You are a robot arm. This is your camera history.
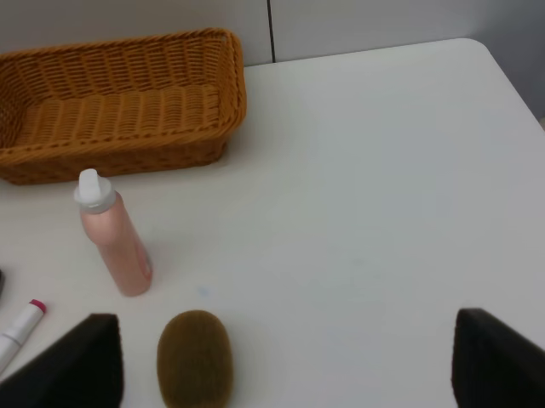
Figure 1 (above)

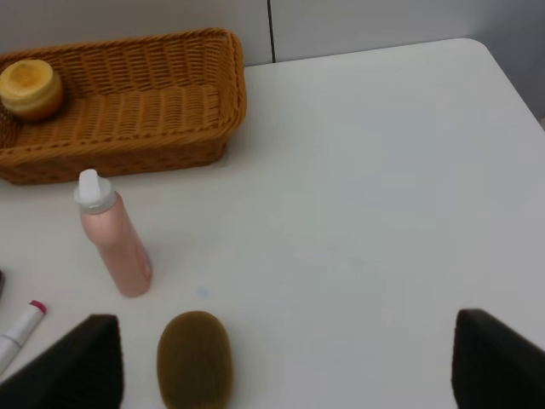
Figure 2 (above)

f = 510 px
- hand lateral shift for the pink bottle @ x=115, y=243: 121 millimeters to the left.
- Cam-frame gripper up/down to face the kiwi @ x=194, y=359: Down.
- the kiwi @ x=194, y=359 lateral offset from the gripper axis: 58 millimeters to the left.
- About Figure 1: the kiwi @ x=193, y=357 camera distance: 366 millimeters.
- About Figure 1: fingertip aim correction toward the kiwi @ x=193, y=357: 59 millimeters to the left, 164 millimeters down.
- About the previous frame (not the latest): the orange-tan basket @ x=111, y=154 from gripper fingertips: 413 millimeters.
